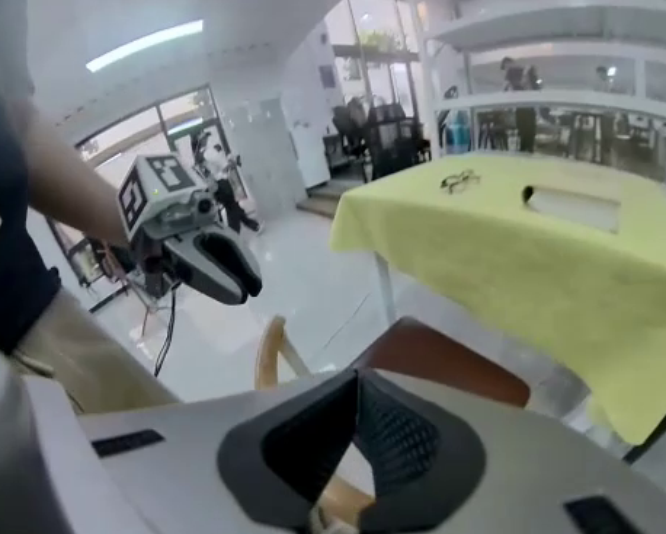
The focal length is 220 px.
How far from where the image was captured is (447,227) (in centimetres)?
38.7

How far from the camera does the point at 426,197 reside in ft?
1.44

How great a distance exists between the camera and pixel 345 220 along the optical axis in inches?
25.48

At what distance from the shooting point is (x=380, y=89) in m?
4.36

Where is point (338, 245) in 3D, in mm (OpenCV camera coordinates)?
(16, -69, 695)

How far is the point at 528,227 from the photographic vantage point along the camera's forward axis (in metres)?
0.26

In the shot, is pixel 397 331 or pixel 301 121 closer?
pixel 397 331

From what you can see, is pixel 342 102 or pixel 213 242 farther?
pixel 342 102

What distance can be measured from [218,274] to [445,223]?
38.5 centimetres

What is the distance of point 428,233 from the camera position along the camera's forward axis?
1.416 ft

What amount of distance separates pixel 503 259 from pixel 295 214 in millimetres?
3535

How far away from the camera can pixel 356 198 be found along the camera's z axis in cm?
58.5

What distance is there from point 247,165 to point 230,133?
1.940ft

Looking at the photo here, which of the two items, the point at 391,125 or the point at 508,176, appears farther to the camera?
the point at 391,125

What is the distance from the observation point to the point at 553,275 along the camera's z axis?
245 mm

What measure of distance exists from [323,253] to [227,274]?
209.2 cm

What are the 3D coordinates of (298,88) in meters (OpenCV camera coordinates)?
(-0.732, -3.428, 3.535)
